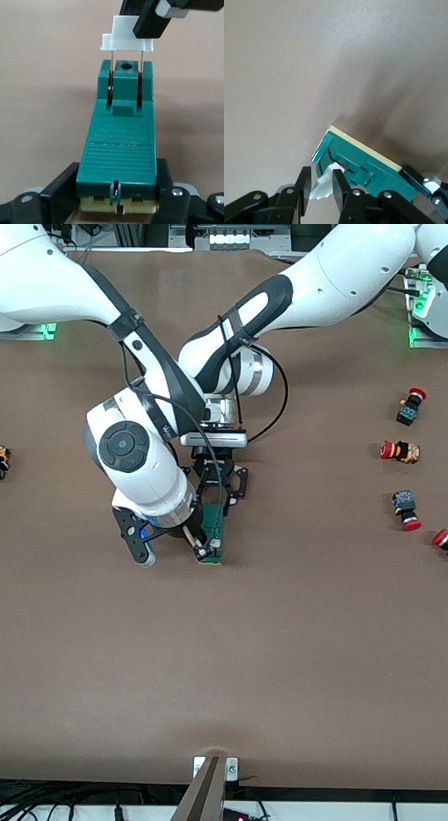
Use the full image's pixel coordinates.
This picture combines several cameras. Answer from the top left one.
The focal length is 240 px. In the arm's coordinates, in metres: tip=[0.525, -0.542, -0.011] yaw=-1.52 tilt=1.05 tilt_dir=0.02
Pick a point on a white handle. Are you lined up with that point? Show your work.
White handle: pixel (127, 33)
Where the gripper would land, going straight down: (118, 172)
Offset right in the image ~ 0.003 m
Offset up in the image ~ 0.062 m
Image right, in the arm's axes = (cos(yaw), sin(yaw)) = (cos(-1.52), sin(-1.52)) = (0.051, -0.999)
Image up, in the arm's axes = (-sin(yaw), cos(yaw)) = (0.999, 0.051)
Move = offset right * image right + offset up * image up = 0.003 * (0.051, -0.999) + 0.062 * (0.999, 0.051) = (0.062, 0.000) m
New position = tip + move = (0.525, -0.542) + (0.062, 0.000) = (0.587, -0.542) m
Distance to move = sqrt(0.062**2 + 0.000**2) = 0.062 m
Lined up (within 0.02 m)? 0.062 >= 0.02, so no
